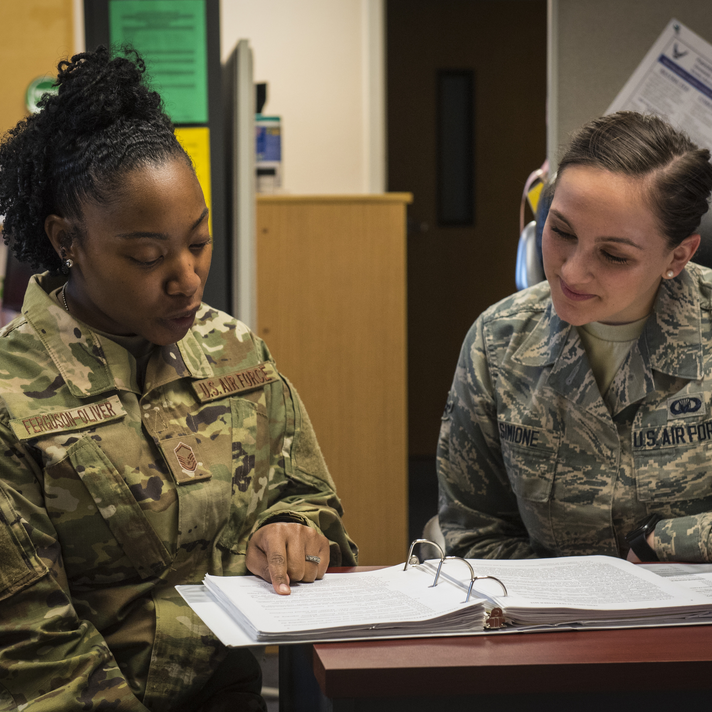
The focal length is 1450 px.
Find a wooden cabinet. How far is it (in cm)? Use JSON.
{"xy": [344, 344], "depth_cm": 329.6}
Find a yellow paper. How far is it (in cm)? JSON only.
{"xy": [199, 159], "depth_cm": 274.3}
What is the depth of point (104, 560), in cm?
148.9
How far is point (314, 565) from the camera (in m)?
1.459
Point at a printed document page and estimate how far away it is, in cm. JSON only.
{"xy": [346, 604], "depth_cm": 135.0}
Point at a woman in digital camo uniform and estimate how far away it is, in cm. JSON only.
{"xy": [649, 391], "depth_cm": 169.3}
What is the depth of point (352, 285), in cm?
328.9
